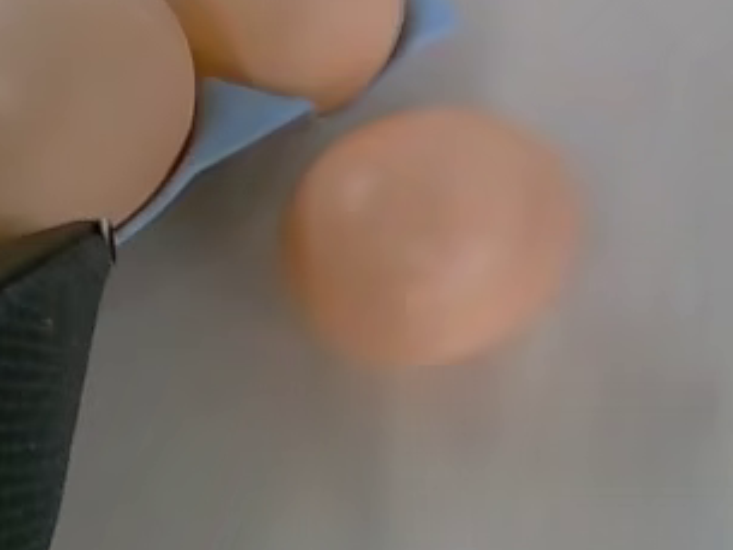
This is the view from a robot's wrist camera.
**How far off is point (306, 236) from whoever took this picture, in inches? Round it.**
Approximately 6 in

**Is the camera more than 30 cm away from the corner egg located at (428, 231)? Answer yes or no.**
No

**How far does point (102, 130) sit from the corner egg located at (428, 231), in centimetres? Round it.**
Approximately 5 cm

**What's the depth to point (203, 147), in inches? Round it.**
Approximately 5 in

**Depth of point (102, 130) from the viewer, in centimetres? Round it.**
Approximately 13 cm

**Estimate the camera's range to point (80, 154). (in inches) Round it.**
Approximately 5 in

